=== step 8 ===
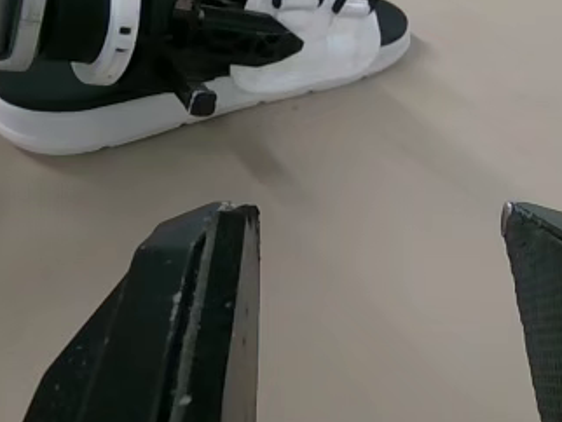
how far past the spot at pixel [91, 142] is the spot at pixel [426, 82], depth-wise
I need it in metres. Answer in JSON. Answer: {"estimate_m": 0.094}
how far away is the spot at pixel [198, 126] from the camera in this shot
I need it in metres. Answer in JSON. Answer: {"estimate_m": 0.373}
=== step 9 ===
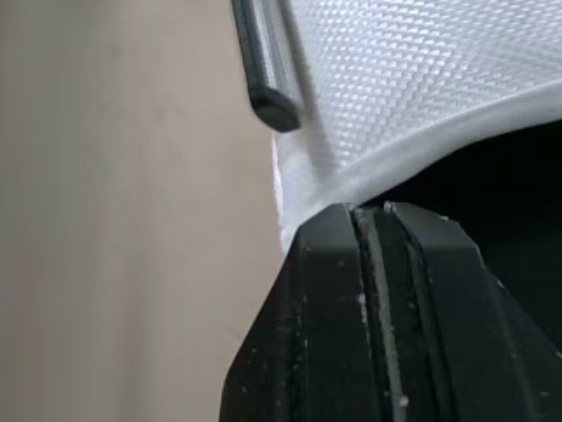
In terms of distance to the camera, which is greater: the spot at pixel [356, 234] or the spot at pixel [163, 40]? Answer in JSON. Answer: {"estimate": "spot at pixel [163, 40]"}
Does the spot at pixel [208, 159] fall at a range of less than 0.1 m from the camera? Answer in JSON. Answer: {"estimate": false}
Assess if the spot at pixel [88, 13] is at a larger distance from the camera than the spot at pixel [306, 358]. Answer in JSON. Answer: {"estimate": true}
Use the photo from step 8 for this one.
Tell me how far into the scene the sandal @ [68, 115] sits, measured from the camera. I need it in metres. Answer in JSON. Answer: {"estimate_m": 0.331}
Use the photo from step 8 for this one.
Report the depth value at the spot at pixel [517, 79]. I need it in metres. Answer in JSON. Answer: {"estimate_m": 0.451}
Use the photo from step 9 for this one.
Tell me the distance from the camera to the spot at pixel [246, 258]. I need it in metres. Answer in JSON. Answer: {"estimate_m": 0.155}
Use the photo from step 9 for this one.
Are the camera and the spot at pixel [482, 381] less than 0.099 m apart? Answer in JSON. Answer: {"estimate": true}
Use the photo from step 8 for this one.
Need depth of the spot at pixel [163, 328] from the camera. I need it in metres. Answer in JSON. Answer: {"estimate_m": 0.066}
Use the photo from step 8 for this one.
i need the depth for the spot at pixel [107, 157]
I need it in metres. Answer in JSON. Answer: {"estimate_m": 0.345}
